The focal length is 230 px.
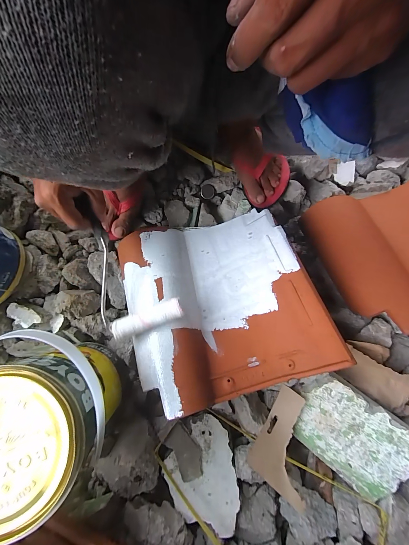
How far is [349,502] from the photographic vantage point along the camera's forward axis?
0.364 m

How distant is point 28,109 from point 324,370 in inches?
16.14

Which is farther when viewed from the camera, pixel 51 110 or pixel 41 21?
pixel 51 110

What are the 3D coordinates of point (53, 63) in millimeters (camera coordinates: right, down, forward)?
(-58, -80, 88)

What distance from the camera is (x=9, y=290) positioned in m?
0.409

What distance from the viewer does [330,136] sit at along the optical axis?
0.193m

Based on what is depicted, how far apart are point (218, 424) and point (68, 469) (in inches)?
10.05

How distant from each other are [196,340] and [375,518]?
0.368 m

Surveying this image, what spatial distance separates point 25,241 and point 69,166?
1.410ft

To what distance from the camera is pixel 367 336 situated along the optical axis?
0.435 meters

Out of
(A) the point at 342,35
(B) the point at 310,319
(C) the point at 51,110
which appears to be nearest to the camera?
(C) the point at 51,110

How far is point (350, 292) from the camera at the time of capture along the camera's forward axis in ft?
1.433

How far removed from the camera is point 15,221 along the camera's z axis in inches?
17.64

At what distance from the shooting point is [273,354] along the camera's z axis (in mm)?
374

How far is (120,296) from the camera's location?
1.581 feet

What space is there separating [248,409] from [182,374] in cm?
16.2

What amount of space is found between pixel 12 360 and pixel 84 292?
8.11 inches

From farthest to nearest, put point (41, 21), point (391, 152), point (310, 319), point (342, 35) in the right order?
point (310, 319)
point (391, 152)
point (342, 35)
point (41, 21)

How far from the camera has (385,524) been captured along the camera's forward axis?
1.086ft

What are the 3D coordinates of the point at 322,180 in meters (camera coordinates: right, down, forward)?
(0.322, -0.251, 0.625)

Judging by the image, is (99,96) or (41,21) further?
(99,96)

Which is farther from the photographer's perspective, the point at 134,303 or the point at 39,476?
the point at 134,303

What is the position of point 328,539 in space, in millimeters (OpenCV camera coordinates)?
(189, 406, 347)
